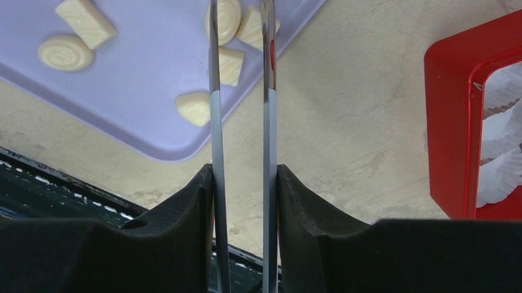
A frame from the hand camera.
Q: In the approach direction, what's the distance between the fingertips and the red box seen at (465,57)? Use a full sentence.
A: The fingertips would draw even with the red box seen at (465,57) after a forward move of 9.5 centimeters.
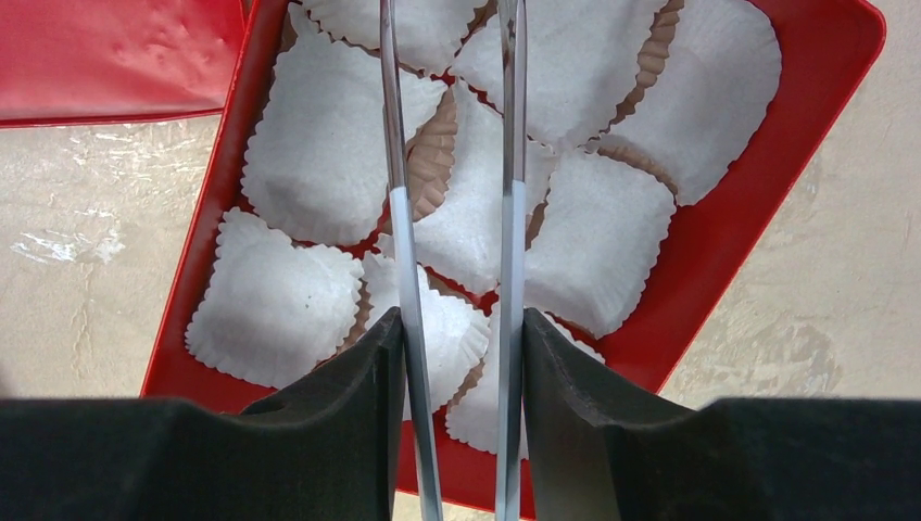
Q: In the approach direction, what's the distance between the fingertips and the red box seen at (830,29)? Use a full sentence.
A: The fingertips would draw even with the red box seen at (830,29) after a forward move of 10.0 centimeters.
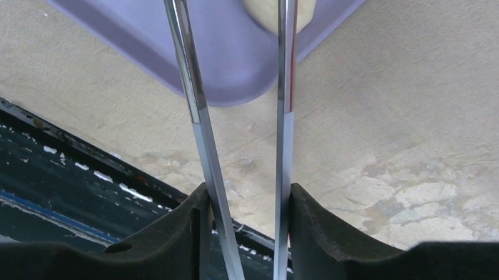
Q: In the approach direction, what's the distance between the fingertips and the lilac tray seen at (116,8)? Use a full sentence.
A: The fingertips would draw even with the lilac tray seen at (116,8) after a forward move of 5.8 centimeters.
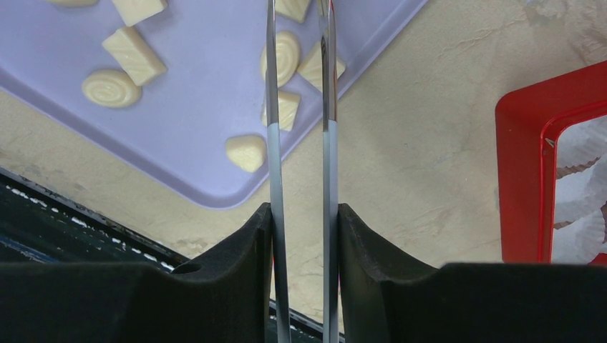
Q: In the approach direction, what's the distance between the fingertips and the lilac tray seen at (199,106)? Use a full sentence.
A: The fingertips would draw even with the lilac tray seen at (199,106) after a forward move of 10.7 centimeters.
